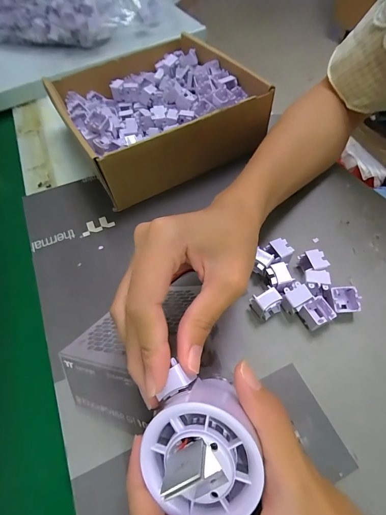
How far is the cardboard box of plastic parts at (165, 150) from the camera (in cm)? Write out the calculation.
Opposite edges: (95, 170), (275, 88)
Physical size ≈ 24.9 cm
Size in pixels = sqrt((275 - 95)^2 + (170 - 88)^2) = 198 px
Focal length ≈ 290 px
Distance = focal length * physical size / size in pixels = 290 * 24.9 / 198 = 36.5 cm
